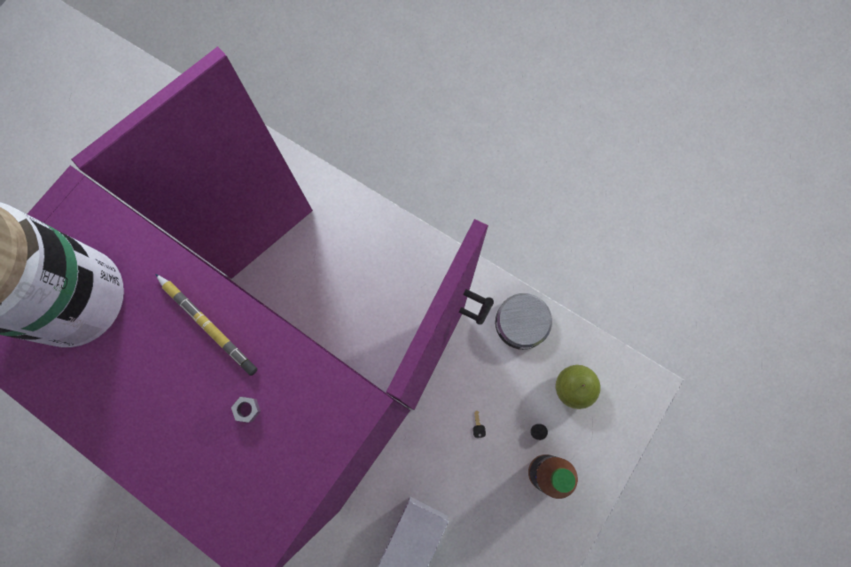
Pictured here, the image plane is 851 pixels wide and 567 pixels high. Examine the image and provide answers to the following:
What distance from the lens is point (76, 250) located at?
1.583 ft

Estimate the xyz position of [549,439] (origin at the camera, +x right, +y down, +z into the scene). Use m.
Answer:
(0.188, 0.238, 0.958)

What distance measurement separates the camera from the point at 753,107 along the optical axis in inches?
81.05

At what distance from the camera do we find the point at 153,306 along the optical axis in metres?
0.546

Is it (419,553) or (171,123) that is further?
(419,553)

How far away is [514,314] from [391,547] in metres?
0.380

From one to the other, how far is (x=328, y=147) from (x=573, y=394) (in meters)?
1.382

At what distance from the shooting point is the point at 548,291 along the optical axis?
1932 millimetres

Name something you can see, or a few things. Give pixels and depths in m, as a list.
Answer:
- bottle (553, 476): 0.822 m
- key (479, 427): 0.960 m

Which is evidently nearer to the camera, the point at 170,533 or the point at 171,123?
the point at 171,123

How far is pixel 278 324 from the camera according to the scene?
542mm

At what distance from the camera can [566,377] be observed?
926 millimetres

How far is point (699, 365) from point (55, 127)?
5.699 ft

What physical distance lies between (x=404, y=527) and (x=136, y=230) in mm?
553

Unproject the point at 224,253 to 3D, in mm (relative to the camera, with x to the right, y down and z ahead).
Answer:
(-295, -44, 925)

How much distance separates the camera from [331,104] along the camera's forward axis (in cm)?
207.4

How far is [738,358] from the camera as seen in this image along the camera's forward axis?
6.178 ft
